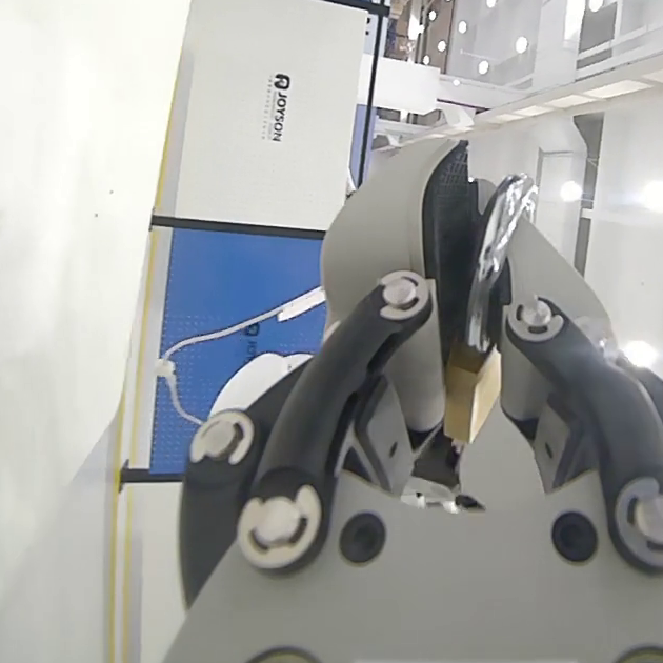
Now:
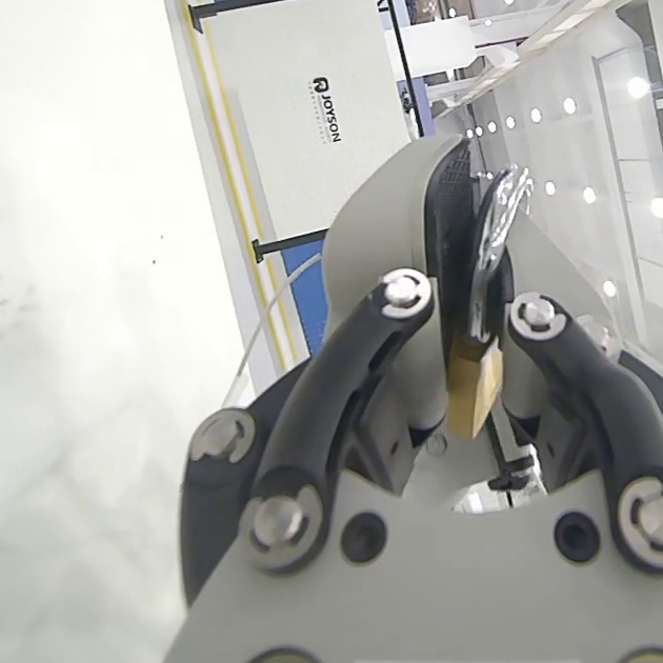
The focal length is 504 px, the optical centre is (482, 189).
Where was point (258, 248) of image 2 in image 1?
[153, 219]
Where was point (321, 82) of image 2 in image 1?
[283, 79]
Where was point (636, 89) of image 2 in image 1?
[568, 192]
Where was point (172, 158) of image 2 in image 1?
[148, 118]
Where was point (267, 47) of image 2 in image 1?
[243, 27]
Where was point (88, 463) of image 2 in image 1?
out of view
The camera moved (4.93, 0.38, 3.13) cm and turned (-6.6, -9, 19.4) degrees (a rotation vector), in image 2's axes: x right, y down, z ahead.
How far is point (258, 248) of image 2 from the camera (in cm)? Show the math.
In image 1: (153, 219)
Lens distortion: too large to triangulate
Depth ≈ 312.0 cm
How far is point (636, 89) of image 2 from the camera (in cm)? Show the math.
In image 1: (568, 192)
Lens distortion: small
Without the rotation = (568, 192) rotated by (6.6, 9, -19.4) degrees = (638, 90)
Disparity in x = 638 - 636 = 2 px, too small to triangulate
Depth ≈ 976.7 cm
